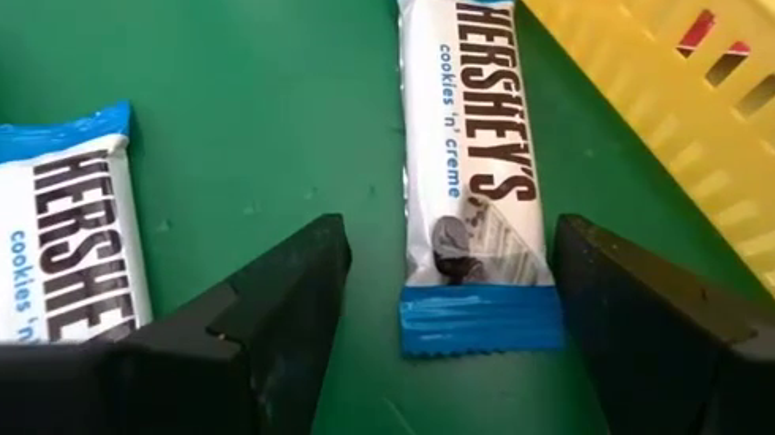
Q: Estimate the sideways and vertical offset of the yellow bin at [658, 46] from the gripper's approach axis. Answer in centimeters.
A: 4.0 cm to the right, 4.0 cm up
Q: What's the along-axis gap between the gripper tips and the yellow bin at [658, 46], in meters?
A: approx. 0.007 m
